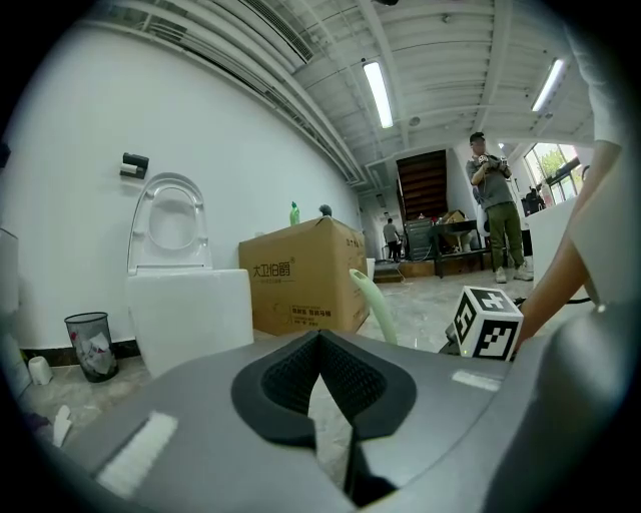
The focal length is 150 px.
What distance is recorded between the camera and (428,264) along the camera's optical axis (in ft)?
8.189

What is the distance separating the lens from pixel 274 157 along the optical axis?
1.523 meters

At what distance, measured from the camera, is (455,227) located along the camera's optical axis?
1.911 m

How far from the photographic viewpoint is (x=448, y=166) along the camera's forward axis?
2.730 metres

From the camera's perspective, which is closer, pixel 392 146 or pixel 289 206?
pixel 289 206

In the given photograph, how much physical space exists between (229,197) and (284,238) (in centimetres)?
67.8

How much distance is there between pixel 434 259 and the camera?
2461mm

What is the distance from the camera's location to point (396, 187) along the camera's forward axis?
4.221 m

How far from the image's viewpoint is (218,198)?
3.172 feet

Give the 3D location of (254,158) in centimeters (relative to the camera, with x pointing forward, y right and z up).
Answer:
(127.8, -64.1, 95.6)

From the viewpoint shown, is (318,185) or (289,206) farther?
(318,185)

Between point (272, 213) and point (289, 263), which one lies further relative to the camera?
point (272, 213)

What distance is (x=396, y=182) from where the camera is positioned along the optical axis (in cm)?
397.1

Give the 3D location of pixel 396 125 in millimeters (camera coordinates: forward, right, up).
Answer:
(2154, 1442, 2458)

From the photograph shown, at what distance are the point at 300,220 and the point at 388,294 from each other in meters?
1.384

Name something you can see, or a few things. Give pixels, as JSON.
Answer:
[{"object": "white wall", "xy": [90, 120]}]

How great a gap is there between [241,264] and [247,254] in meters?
0.107

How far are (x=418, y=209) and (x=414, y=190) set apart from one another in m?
0.692
